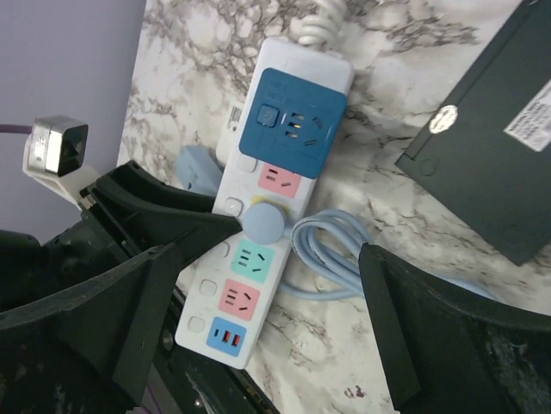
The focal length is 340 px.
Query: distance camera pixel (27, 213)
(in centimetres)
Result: 64.3 cm.
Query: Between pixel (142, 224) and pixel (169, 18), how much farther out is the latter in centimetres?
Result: 23.1 cm.
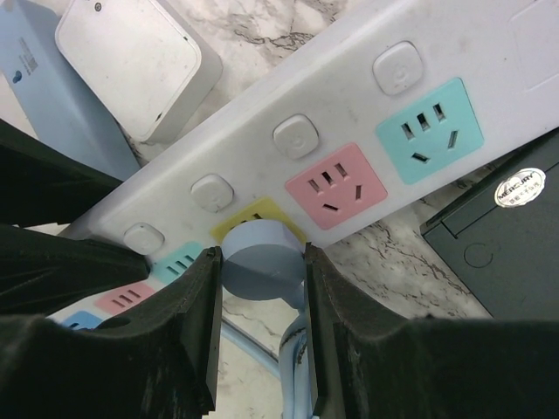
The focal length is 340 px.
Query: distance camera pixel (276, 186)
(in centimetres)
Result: 13.5 cm.
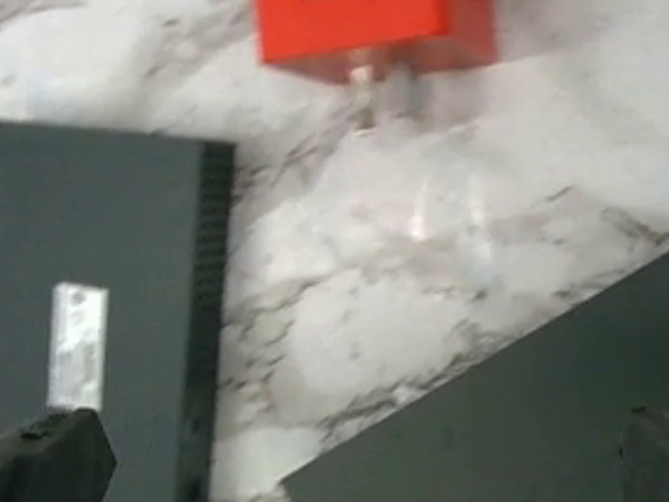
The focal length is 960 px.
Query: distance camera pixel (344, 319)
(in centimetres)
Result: 34.3 cm.
